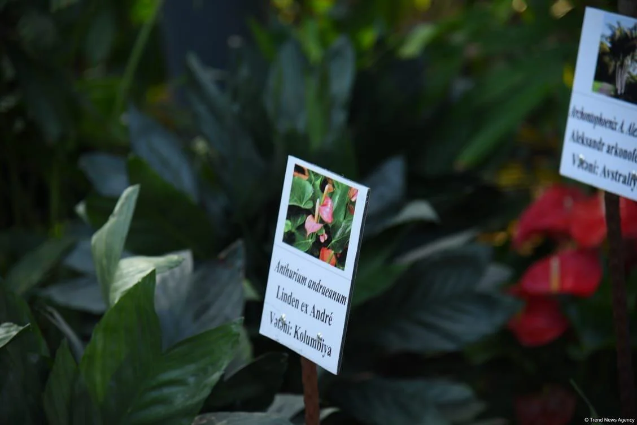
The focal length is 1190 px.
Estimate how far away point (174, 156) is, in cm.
162.3
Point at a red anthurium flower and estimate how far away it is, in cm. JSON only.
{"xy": [564, 274], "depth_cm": 155.9}
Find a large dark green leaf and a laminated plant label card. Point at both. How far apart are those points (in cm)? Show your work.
Large dark green leaf: at (433, 306), depth ≈ 155.6 cm
Laminated plant label card: at (314, 261), depth ≈ 111.5 cm
Gap across the image ≈ 17.1 cm
Depth gap = 155.6 - 111.5 = 44.1 cm
Total distance = √(gap across the image² + depth gap²) = √(17.1² + 44.1²) = 47.3 cm
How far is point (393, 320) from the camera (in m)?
1.555
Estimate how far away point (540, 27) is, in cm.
171.6
